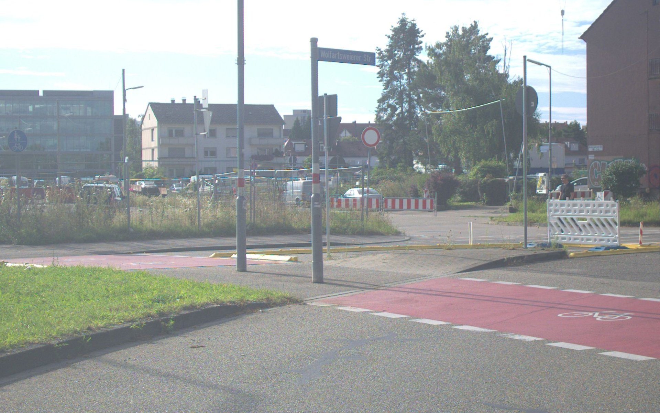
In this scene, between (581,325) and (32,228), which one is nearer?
(581,325)

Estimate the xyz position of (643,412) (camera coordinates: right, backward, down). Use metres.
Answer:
(2.14, -7.99, 1.41)

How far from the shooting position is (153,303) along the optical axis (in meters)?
12.9

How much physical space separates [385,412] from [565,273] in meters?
11.7

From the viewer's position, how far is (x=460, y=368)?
9.76 meters

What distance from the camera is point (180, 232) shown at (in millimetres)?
30045

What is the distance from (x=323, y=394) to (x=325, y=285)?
341 inches

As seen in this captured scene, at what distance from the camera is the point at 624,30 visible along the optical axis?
209ft

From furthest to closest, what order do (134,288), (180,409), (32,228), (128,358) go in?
(32,228) > (134,288) > (128,358) > (180,409)

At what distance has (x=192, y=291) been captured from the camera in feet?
49.6

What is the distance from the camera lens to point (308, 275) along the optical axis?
1871 cm

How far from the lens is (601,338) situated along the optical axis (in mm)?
11757

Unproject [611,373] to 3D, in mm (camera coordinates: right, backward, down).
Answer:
(2317, -9637, 1391)

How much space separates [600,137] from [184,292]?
176 feet

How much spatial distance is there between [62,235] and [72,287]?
14.2 meters

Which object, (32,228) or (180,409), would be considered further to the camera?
(32,228)

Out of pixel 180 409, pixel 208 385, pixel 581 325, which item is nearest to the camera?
pixel 180 409

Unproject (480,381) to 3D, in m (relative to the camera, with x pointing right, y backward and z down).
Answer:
(1.19, -9.17, 1.39)

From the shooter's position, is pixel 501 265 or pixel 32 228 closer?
pixel 501 265

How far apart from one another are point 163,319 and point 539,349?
3724mm

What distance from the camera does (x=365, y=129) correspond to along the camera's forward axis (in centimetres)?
3415

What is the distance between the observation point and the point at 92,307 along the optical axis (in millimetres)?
12669

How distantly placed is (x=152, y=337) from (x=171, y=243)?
16.8m
